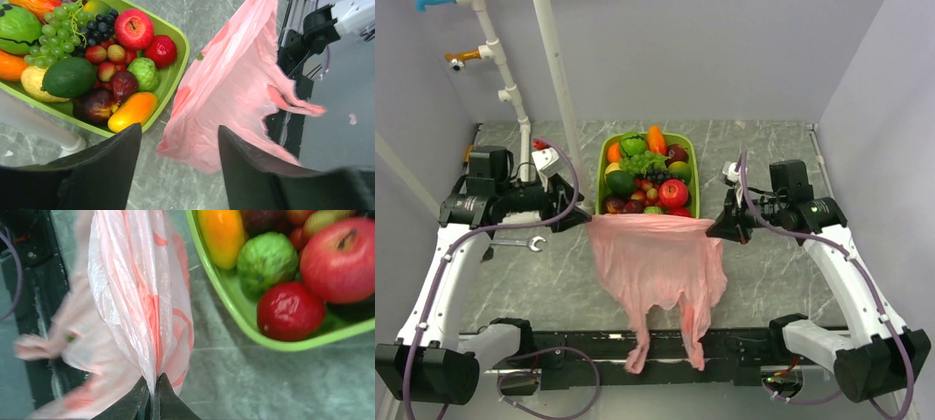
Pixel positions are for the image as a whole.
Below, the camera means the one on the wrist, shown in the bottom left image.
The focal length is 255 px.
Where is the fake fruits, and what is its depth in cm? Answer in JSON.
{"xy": [321, 260], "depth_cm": 24.3}
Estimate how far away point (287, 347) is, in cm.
26.5
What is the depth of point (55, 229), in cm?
49.1
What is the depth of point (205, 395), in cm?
35.6
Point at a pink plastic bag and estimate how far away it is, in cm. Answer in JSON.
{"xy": [134, 295], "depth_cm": 13.8}
